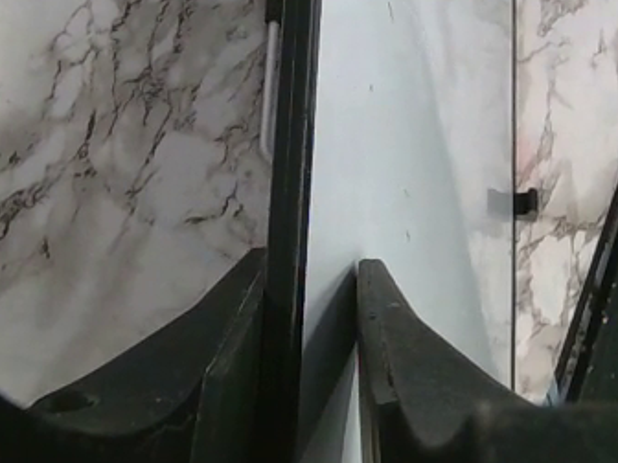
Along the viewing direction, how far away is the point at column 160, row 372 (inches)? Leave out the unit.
3.5
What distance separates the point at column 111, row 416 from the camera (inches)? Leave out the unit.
2.8
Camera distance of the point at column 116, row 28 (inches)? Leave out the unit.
11.9
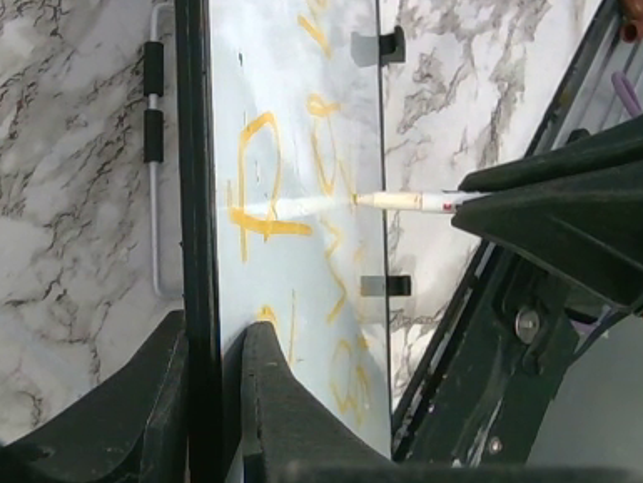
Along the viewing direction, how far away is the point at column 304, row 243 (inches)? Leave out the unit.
8.0
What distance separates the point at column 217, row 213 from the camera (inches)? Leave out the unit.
4.9
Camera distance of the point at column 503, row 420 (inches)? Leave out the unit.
20.4
